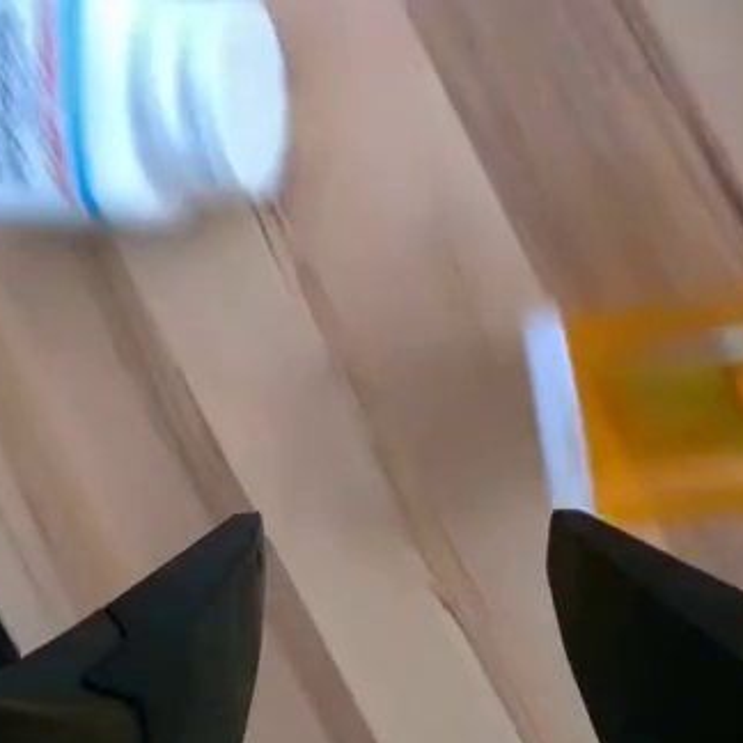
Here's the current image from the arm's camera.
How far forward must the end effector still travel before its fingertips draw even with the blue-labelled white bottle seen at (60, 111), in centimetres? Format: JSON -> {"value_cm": 5.5}
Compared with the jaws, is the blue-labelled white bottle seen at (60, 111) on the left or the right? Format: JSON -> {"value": "left"}
